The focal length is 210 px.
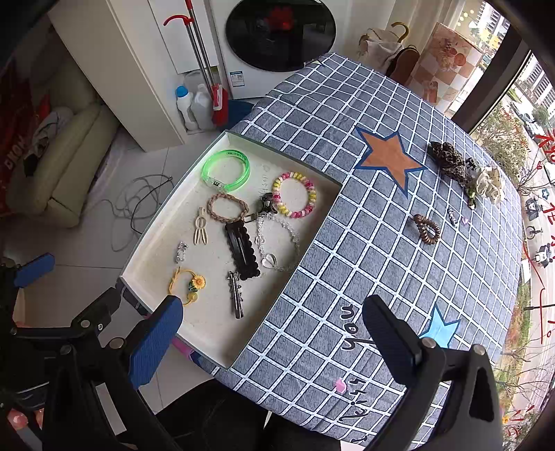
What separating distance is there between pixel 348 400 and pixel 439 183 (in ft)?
1.37

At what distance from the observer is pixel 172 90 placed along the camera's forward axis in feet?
2.65

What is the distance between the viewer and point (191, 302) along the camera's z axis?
275 millimetres

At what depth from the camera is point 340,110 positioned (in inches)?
14.17

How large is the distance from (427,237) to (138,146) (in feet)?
4.73

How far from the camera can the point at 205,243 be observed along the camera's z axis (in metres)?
0.30

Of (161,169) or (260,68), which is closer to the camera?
(260,68)

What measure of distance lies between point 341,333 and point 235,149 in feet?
1.09

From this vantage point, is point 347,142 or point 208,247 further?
point 347,142

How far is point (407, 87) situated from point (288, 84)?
50.7 centimetres

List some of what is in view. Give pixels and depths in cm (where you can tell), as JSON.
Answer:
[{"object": "crystal heart chain", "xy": [278, 243]}, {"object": "blue checked cloth", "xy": [364, 260], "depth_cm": 28.6}, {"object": "shallow white tray", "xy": [146, 257], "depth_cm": 29.6}, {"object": "braided band", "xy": [227, 207]}, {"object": "white scrunchie", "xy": [489, 180]}, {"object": "green bangle", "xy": [226, 170]}]

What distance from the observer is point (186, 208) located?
12.41 inches

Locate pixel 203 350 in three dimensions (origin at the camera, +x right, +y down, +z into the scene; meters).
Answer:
(-0.088, 0.147, 0.237)

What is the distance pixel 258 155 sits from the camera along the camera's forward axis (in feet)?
1.07

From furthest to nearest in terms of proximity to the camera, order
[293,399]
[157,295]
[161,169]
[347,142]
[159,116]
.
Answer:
1. [161,169]
2. [159,116]
3. [347,142]
4. [157,295]
5. [293,399]

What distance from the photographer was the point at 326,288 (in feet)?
0.92

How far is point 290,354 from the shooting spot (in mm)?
256

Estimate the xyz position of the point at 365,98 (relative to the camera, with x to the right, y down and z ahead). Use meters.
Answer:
(0.211, -0.314, 0.376)
